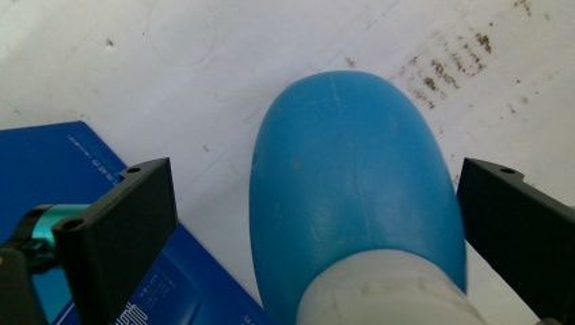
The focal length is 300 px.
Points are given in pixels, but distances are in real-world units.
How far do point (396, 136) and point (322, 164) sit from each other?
0.019 metres

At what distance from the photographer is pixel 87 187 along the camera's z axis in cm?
18.4

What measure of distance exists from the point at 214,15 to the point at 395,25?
126mm

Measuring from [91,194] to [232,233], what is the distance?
0.351 ft

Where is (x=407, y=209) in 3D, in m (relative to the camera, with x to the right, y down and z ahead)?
(0.025, 0.010, 0.062)

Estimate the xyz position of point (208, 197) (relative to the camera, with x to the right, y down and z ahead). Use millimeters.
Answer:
(-64, 28, 238)

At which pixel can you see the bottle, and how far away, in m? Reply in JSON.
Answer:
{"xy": [351, 183], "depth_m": 0.062}

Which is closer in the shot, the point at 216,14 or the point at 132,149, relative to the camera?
the point at 216,14

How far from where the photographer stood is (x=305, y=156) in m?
0.066

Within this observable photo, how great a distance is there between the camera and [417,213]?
0.204 ft

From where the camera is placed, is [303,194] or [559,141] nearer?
[303,194]

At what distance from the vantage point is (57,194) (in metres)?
0.163

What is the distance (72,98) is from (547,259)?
0.915ft

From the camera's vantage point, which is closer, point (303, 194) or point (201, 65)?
point (303, 194)

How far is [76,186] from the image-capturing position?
17.7 cm

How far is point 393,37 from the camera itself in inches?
8.13

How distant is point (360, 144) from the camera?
0.065 metres

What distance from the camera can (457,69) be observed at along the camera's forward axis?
0.211 m
